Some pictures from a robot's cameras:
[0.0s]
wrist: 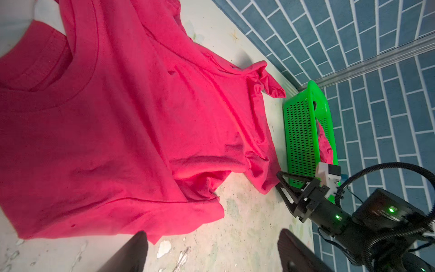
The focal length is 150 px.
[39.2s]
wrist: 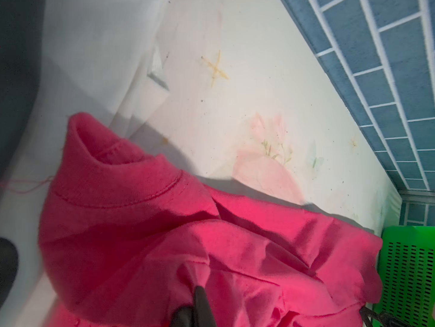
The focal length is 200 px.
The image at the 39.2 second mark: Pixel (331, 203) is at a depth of 13 inches.
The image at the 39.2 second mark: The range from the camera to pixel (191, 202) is 5 inches.
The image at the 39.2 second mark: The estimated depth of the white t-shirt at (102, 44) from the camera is 4 inches.
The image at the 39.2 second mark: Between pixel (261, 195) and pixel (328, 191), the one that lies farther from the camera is pixel (328, 191).
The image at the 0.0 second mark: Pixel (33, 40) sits 6 inches from the camera.
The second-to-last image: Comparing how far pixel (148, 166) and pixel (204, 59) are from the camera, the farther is pixel (204, 59).
